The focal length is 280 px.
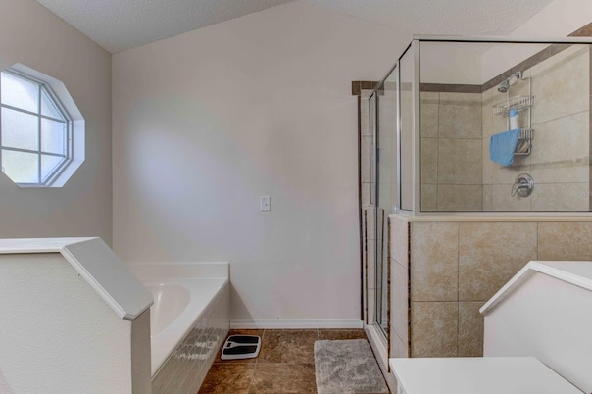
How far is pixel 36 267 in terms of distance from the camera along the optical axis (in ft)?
2.64

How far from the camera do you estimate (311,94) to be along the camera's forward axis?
92.2 inches

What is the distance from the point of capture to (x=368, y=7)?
214cm

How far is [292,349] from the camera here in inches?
81.9

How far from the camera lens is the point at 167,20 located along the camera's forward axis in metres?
2.13

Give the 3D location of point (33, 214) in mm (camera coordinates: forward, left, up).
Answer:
(1699, 1580, -103)

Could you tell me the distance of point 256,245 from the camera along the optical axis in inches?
94.3

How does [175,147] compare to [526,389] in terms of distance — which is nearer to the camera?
[526,389]

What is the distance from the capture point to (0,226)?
151cm

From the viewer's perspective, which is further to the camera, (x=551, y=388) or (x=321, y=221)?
(x=321, y=221)

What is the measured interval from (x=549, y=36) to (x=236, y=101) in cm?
216

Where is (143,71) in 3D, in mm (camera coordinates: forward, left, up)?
(2366, 1294, 1071)

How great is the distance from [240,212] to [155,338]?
1.14 metres

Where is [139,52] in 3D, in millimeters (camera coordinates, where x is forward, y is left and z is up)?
(2360, 1325, 1227)

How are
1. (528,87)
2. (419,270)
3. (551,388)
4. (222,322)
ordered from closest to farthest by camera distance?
(551,388)
(419,270)
(528,87)
(222,322)

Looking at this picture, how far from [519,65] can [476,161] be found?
65 centimetres

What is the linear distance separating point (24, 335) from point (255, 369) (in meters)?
1.38

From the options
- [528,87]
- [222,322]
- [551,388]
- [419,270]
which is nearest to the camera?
[551,388]

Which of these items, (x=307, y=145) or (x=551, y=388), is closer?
(x=551, y=388)

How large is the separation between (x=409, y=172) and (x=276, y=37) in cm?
165

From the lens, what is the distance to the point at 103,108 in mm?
2286

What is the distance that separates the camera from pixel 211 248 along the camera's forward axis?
2.40 meters

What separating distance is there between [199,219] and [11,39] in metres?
1.55
